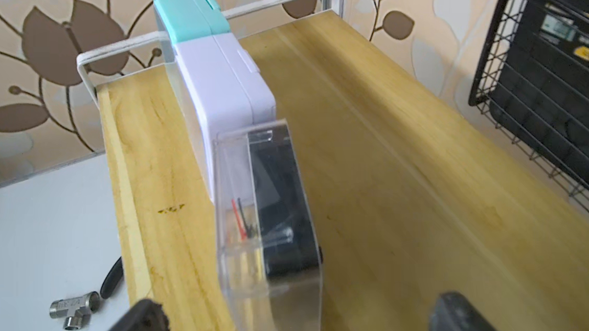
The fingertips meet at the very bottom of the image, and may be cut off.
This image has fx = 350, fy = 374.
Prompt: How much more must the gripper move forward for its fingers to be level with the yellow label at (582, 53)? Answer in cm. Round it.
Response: Roughly 10 cm.

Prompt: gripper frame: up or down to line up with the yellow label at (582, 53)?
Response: Up.

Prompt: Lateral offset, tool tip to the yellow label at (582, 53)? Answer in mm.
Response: 134 mm right.

